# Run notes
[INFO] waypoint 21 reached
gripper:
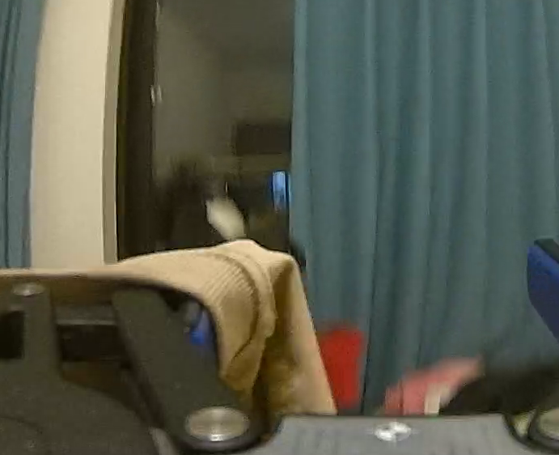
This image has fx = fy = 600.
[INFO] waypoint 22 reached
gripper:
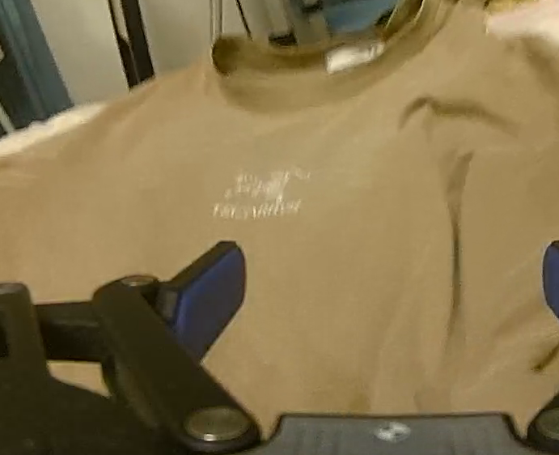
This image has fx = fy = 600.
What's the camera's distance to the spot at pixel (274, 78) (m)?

0.48

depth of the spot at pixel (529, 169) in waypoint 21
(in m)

1.43

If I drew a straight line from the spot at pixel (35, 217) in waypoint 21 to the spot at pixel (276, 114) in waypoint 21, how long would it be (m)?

0.89

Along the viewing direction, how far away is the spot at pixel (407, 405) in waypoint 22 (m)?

0.22

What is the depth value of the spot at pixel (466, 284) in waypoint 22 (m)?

0.25

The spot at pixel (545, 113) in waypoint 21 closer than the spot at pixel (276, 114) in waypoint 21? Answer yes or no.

Yes

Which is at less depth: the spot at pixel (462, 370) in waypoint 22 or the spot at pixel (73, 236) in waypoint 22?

spot at pixel (462, 370) in waypoint 22

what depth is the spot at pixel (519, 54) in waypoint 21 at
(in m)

1.41

